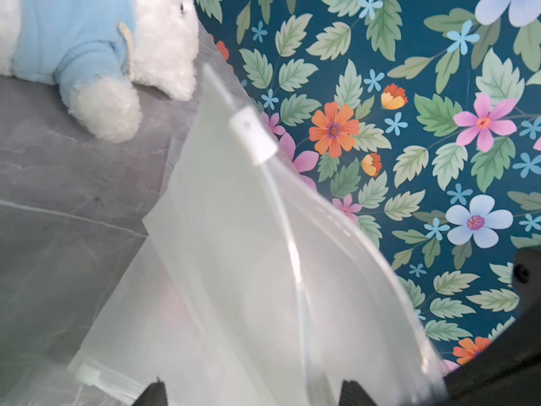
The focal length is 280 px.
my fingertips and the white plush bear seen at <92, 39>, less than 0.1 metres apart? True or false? False.
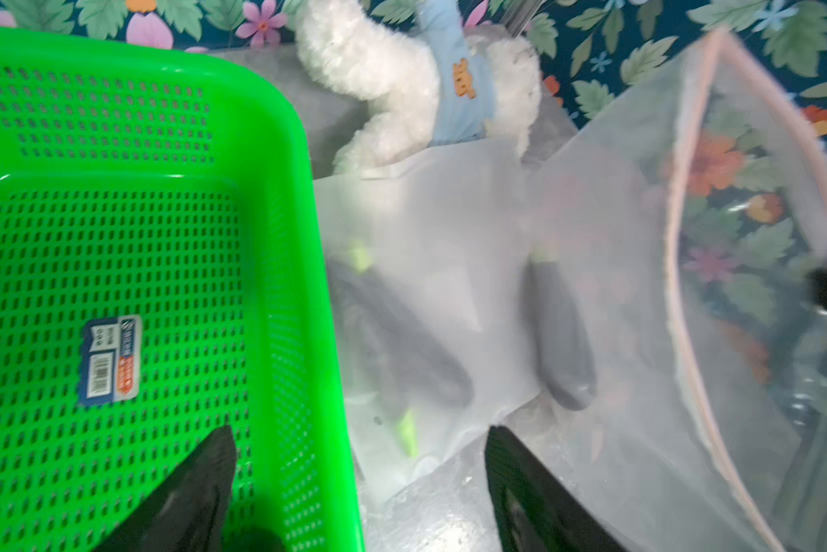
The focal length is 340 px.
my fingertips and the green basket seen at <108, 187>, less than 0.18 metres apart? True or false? False.
